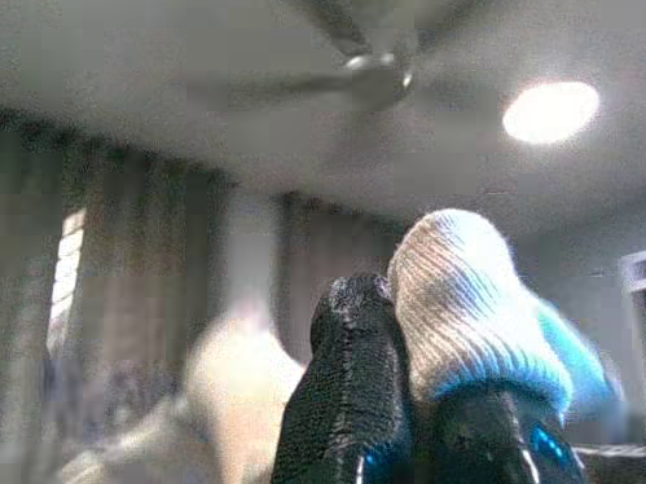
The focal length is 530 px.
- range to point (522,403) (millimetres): 60
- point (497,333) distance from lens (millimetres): 63
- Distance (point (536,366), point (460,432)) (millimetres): 12
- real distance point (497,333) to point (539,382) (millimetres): 7
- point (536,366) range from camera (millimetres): 61
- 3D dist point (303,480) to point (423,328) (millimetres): 25
